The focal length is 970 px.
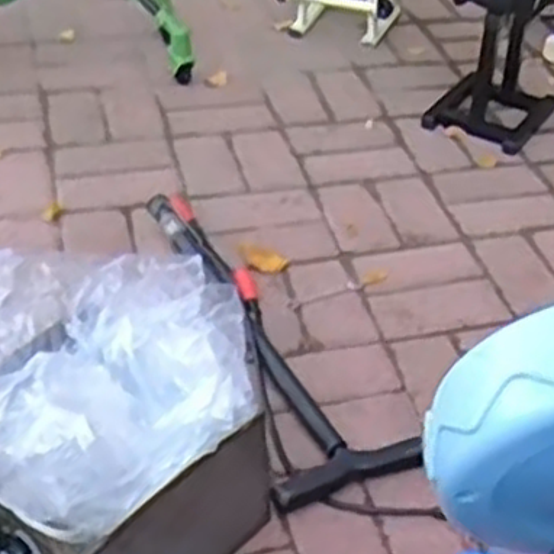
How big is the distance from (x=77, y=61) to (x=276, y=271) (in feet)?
2.300

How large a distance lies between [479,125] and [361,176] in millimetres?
275

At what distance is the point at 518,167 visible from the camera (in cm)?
164.9

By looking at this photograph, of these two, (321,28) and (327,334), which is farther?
(321,28)

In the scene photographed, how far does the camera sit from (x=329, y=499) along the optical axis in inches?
41.44

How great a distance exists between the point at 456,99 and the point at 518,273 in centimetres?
47.2

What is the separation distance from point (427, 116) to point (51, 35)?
731 millimetres

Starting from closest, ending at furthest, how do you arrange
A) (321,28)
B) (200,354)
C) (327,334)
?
(200,354)
(327,334)
(321,28)

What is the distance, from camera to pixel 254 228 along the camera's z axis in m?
1.491

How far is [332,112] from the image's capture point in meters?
1.768

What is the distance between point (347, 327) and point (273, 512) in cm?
34.0

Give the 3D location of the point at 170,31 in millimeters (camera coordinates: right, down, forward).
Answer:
(-179, -422, 1770)

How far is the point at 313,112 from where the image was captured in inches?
69.45

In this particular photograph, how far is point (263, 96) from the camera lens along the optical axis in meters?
1.809

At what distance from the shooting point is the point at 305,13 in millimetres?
2000

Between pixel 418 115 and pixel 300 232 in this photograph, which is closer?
pixel 300 232

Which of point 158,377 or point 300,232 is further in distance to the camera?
point 300,232

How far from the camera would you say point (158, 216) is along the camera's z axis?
1459 mm

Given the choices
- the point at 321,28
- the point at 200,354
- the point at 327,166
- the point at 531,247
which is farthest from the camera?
the point at 321,28

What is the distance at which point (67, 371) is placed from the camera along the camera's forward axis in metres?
0.887

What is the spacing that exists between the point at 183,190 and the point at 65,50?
48.8 centimetres

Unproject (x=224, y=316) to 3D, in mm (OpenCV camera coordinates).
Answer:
(-53, 42, 1001)

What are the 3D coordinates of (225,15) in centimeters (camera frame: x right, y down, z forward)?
(-9.7, -52.1, 204.0)
